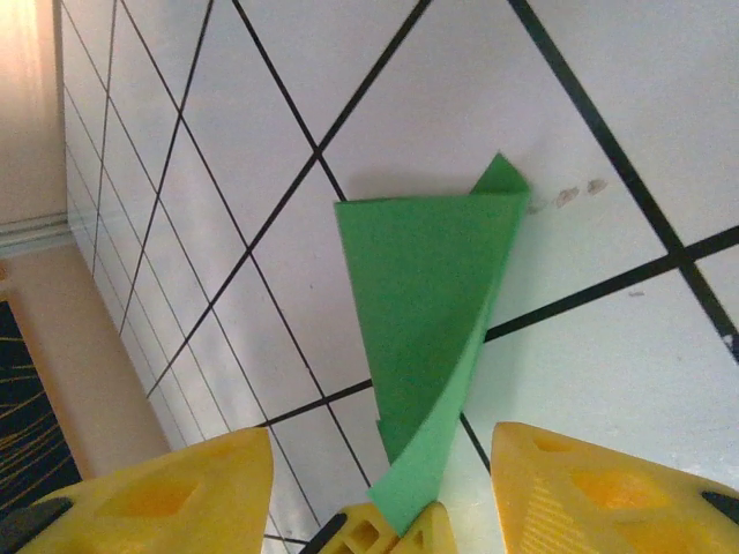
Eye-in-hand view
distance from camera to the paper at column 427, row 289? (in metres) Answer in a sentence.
Along the camera's viewing axis, the paper at column 427, row 289 is 0.172 metres out.
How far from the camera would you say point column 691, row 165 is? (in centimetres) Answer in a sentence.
Point column 691, row 165 lies at roughly 10.2 centimetres from the camera.
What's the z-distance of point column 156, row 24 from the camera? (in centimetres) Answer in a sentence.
The z-distance from the camera to point column 156, row 24 is 27.2 centimetres.
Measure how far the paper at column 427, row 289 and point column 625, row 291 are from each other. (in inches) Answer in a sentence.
From the paper at column 427, row 289 to point column 625, row 291 it is 2.7 inches.
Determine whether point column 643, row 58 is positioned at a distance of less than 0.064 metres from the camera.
No.
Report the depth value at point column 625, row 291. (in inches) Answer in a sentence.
In camera coordinates, point column 625, row 291 has a depth of 4.8 inches.
